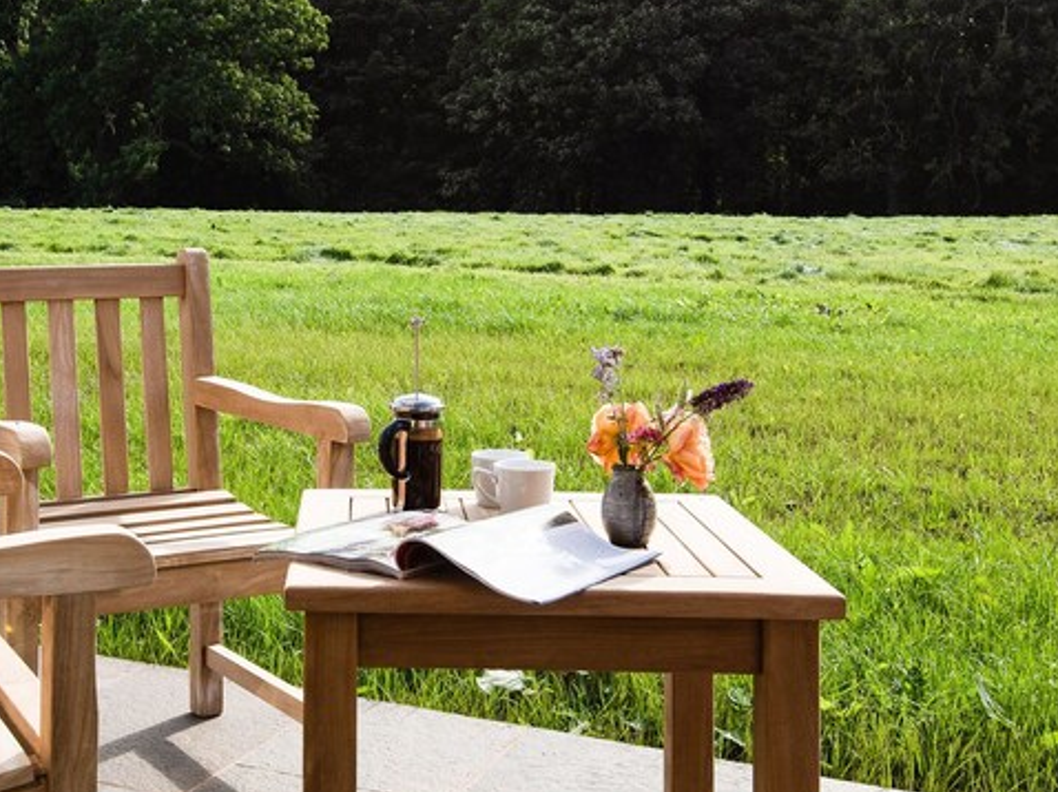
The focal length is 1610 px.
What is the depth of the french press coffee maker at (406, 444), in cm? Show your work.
Edge pixels: (413, 391), (413, 511)
Real span ≈ 18.4 cm
Span in the image = 511 - 391 = 120 px
Depth = focal length × real span / span in the image = 1610 × 18.4 / 120 = 246.9 cm
